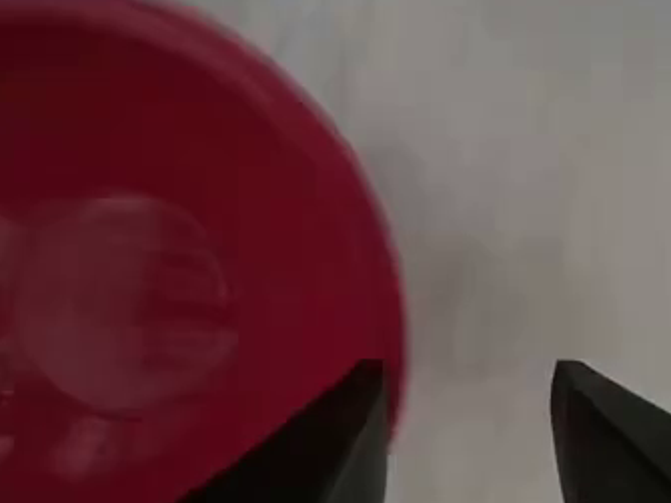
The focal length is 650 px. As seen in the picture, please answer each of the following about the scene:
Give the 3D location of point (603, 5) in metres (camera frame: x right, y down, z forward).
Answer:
(0.061, -0.056, 0.144)

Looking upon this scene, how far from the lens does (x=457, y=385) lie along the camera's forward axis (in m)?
0.153

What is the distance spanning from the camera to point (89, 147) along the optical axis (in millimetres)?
146

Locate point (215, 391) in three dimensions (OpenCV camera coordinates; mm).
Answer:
(-27, 32, 152)

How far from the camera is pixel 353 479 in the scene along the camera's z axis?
2.84 inches

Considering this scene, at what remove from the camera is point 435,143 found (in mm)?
148

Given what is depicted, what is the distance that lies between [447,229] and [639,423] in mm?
80

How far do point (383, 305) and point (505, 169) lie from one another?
42mm

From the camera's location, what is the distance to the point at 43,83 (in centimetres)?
14.2

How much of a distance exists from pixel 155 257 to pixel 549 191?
0.299 feet

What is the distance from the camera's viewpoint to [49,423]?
153mm

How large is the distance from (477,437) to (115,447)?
0.085m

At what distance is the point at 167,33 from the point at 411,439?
0.106m

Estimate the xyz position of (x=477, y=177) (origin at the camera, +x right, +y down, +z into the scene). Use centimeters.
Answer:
(3.3, -1.7, 14.8)

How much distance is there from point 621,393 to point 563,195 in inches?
2.79

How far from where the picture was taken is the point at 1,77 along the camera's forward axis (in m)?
0.142

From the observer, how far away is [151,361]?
0.499 ft

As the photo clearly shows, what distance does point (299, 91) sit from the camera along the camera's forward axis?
5.82 inches
